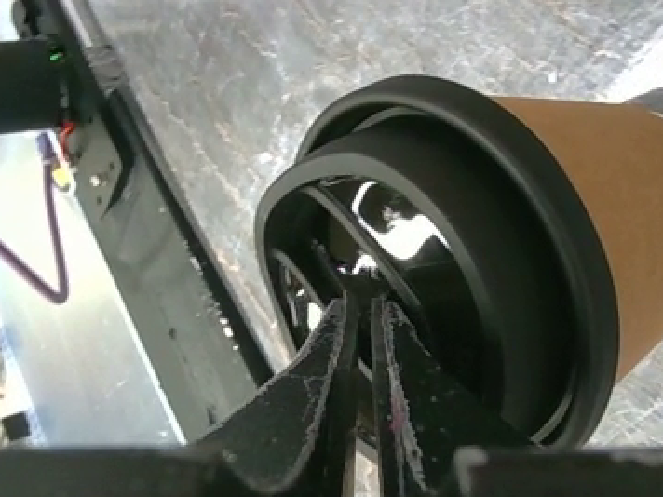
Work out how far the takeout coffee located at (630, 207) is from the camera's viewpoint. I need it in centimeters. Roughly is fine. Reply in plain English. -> Measured from the camera, the takeout coffee located at (630, 207) is 14 centimeters away.
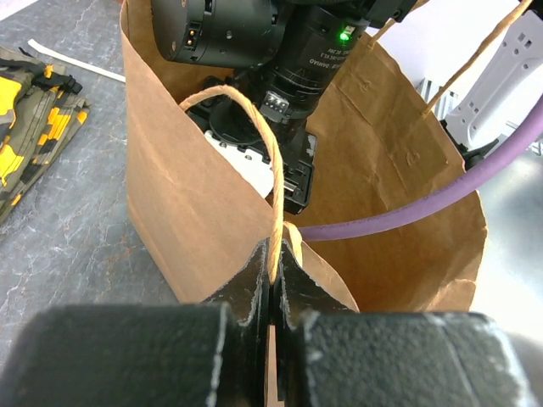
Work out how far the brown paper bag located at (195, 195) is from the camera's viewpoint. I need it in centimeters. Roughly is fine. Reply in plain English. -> Measured from the camera, the brown paper bag located at (195, 195) is 19 centimeters away.
